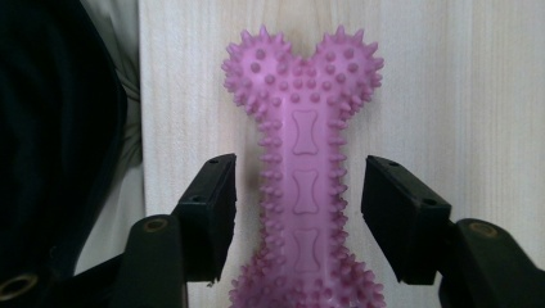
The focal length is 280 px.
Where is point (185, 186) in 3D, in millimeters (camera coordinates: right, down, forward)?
(-39, 15, 125)

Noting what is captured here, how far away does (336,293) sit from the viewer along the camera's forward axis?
0.09m

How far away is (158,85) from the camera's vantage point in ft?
0.41

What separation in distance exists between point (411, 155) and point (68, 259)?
0.751 ft

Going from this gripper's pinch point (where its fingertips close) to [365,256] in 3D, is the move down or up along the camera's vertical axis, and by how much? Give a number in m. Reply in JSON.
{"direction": "down", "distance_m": 0.040}

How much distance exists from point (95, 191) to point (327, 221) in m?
0.18

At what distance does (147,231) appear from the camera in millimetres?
62

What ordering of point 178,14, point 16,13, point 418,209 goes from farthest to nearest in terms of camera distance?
point 16,13 → point 178,14 → point 418,209

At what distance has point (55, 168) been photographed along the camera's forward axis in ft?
0.59

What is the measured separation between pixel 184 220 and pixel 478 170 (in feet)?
0.43

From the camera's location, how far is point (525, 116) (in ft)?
0.41

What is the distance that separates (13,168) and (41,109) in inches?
1.57

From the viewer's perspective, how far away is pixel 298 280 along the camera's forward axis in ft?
0.27

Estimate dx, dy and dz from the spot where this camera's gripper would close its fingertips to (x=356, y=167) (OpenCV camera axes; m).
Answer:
(0.030, 0.000, 0.014)

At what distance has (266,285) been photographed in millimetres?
82

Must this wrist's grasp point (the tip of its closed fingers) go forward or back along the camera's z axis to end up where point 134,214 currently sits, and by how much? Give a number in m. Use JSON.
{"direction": "forward", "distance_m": 0.088}

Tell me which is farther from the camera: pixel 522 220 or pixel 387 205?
pixel 522 220

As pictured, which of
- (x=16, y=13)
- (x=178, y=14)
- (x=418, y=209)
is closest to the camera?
(x=418, y=209)

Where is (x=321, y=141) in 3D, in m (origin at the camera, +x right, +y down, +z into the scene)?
(0.016, -0.004, 0.088)

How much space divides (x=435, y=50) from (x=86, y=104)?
0.21m

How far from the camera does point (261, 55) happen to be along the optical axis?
3.34 inches

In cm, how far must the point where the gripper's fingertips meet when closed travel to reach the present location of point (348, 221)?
3.9

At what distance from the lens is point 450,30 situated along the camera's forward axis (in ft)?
0.41

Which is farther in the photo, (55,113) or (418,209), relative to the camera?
(55,113)

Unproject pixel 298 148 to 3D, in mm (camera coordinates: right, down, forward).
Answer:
(9, -2, 93)

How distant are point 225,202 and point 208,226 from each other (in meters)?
0.01

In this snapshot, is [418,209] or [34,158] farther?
[34,158]
